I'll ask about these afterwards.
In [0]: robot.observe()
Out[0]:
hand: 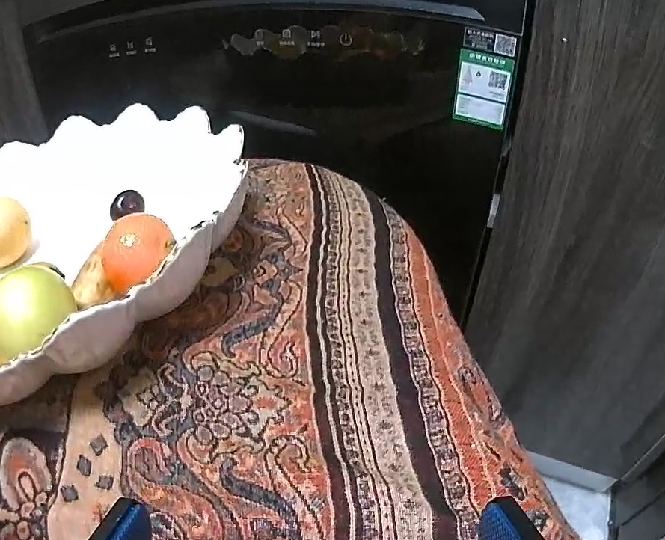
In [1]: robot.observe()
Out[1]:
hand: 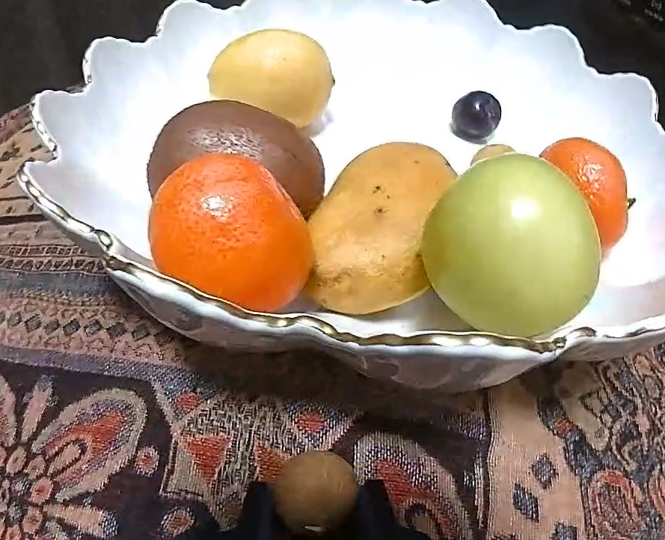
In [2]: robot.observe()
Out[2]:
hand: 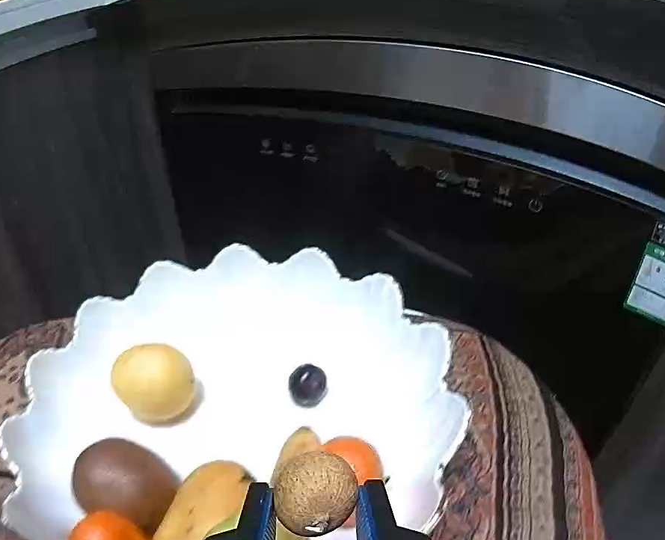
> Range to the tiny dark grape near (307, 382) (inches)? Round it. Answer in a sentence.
The depth of the tiny dark grape near (307, 382) is 12 inches.
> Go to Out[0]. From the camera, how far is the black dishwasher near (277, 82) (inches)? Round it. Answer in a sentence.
The black dishwasher near (277, 82) appears at a camera distance of 17 inches.
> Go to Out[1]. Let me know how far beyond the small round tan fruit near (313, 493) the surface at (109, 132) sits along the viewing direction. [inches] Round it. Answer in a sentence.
Seen from the camera, the surface at (109, 132) lies further off than the small round tan fruit near (313, 493) by about 3 inches.
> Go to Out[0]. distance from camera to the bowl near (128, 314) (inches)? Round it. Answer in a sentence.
The camera depth at the bowl near (128, 314) is 7 inches.
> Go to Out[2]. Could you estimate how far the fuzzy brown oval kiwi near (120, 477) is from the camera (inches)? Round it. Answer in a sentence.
The range from the camera to the fuzzy brown oval kiwi near (120, 477) is 8 inches.
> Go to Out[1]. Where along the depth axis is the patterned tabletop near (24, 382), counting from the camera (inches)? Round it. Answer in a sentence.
In camera coordinates, the patterned tabletop near (24, 382) has a depth of 5 inches.
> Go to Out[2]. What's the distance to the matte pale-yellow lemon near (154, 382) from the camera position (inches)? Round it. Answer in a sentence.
The z-distance from the camera to the matte pale-yellow lemon near (154, 382) is 11 inches.
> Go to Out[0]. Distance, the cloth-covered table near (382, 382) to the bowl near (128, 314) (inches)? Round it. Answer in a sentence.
The distance from the cloth-covered table near (382, 382) to the bowl near (128, 314) is 5 inches.
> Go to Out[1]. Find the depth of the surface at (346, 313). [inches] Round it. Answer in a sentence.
Seen from the camera, the surface at (346, 313) lies at a depth of 5 inches.
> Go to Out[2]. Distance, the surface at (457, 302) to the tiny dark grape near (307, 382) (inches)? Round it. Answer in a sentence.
The distance from the surface at (457, 302) to the tiny dark grape near (307, 382) is 8 inches.
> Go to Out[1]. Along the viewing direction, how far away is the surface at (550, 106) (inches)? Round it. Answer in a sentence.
The distance between the camera and the surface at (550, 106) comes out to 9 inches.
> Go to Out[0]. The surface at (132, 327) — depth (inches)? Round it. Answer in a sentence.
The camera sees the surface at (132, 327) at a depth of 8 inches.
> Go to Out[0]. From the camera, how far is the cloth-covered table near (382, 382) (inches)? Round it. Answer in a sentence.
The camera depth at the cloth-covered table near (382, 382) is 8 inches.
